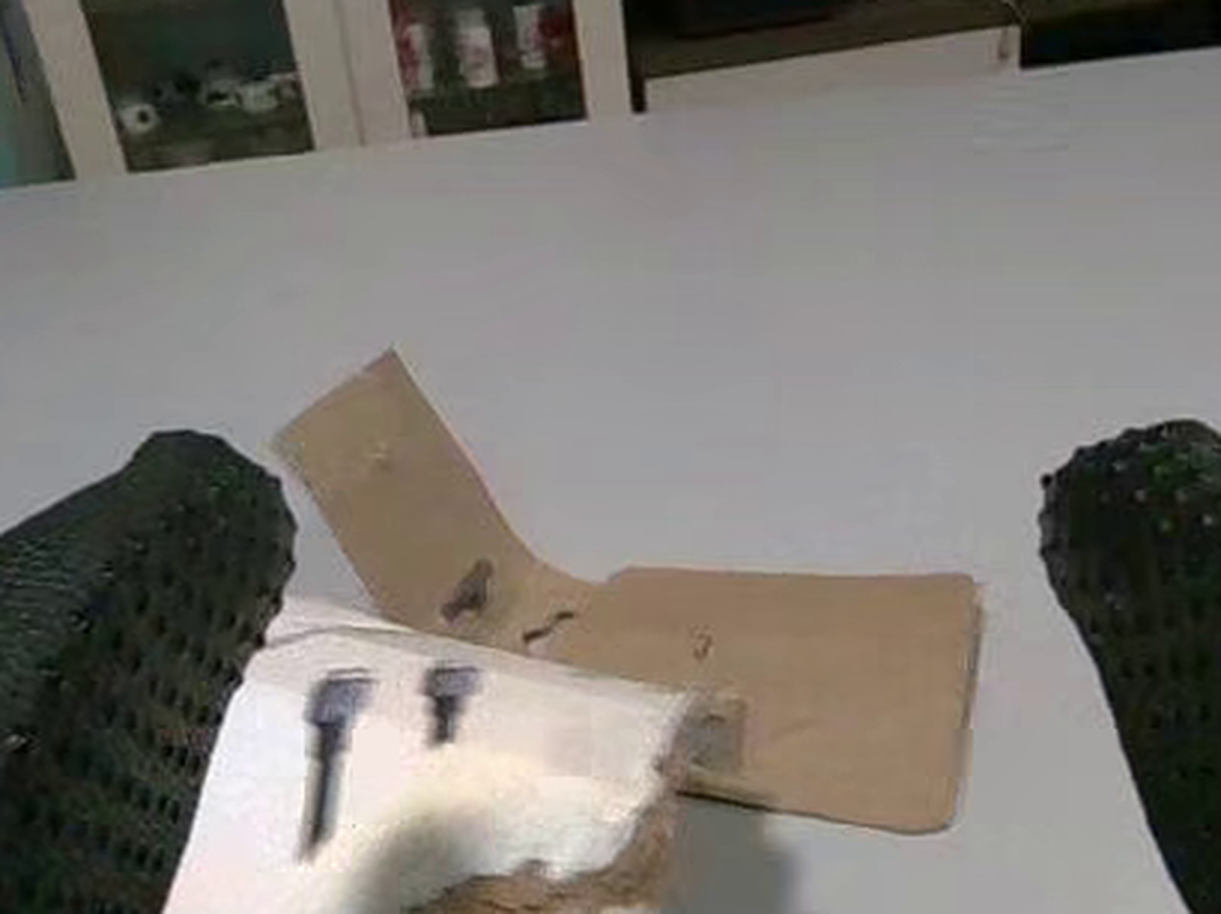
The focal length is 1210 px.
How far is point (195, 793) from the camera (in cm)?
8.9
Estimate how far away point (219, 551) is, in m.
0.091
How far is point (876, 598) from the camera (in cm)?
24.7
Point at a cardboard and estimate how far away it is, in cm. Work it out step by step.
Position in the image: (840, 679)
Edges: (299, 476), (965, 738)
Size in pixels = √((965 - 299)² + (738 - 476)²) = 716 px
Physical size ≈ 13.2 cm
Distance from the camera = focal length × physical size / size in pixels = 1210 × 13.2 / 716 = 22.3 cm
